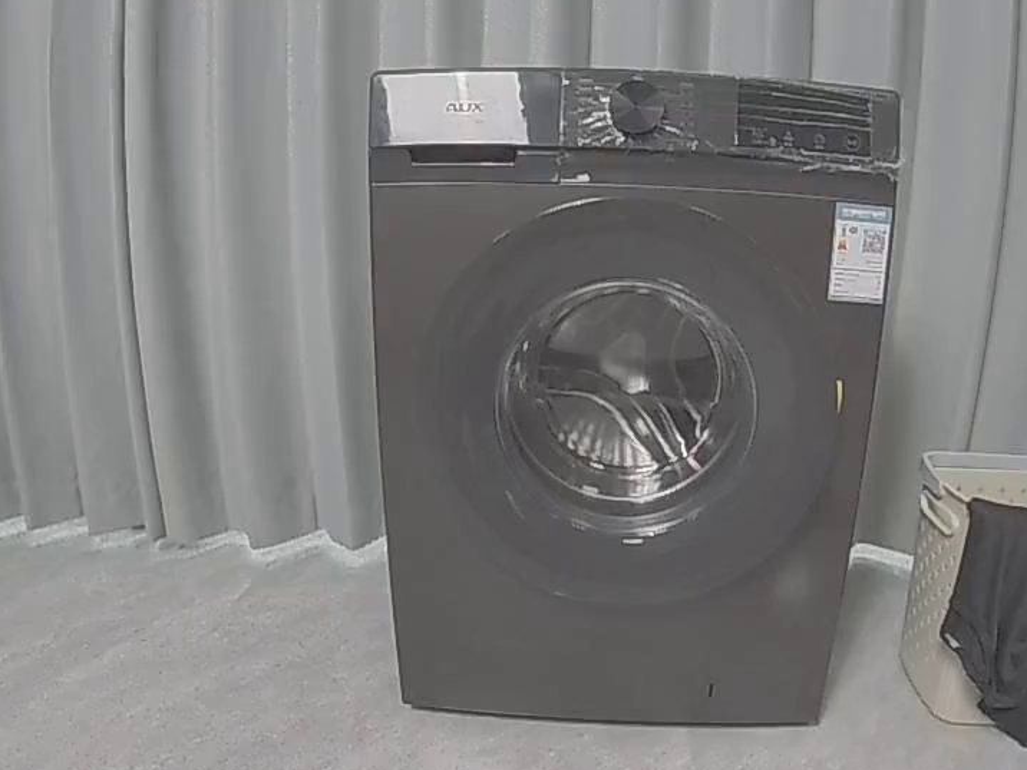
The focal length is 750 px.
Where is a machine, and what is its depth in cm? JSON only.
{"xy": [628, 273], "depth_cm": 79.7}
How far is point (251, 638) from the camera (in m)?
1.180
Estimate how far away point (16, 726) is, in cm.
89.9
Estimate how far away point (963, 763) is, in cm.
92.8
